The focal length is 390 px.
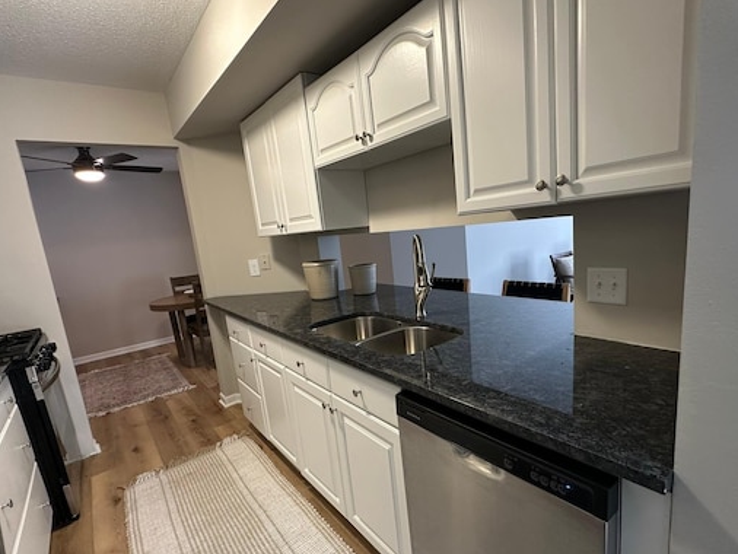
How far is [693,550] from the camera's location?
0.61 m

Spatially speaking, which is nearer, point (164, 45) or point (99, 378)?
point (164, 45)

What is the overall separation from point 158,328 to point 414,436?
215 inches

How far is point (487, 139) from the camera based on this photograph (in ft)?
3.84

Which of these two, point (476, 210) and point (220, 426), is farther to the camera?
point (220, 426)

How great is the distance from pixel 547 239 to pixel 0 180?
551 centimetres

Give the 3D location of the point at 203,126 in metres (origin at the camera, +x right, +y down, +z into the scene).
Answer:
(-1.14, -1.04, 2.85)

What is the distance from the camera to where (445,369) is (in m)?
1.14

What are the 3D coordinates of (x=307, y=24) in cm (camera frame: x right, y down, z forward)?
(-23, -99, 160)

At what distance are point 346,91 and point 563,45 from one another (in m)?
1.02

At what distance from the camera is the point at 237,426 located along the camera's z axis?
9.56 feet

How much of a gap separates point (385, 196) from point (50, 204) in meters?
4.81

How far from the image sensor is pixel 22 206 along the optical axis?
2600 mm

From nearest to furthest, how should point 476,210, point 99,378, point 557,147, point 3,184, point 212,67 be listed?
1. point 557,147
2. point 476,210
3. point 212,67
4. point 3,184
5. point 99,378

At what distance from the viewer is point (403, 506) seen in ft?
4.17

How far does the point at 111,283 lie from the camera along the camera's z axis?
5324 mm

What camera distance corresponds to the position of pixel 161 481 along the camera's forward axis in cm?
232

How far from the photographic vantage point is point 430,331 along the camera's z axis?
1724 mm

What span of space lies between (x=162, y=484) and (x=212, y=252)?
5.51 ft

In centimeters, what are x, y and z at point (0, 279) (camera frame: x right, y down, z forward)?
(-227, 3, 256)

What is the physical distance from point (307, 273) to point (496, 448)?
1.99 meters

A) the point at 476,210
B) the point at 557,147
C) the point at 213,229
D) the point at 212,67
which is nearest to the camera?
the point at 557,147

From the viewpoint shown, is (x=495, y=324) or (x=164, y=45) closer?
(x=495, y=324)
